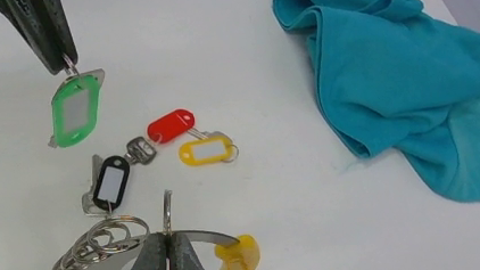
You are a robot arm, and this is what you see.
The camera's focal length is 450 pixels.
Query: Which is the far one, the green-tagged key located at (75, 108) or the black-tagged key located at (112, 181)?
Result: the black-tagged key
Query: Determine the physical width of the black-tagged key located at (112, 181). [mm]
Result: 23 mm
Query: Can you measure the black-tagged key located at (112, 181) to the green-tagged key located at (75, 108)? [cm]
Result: 16.1 cm
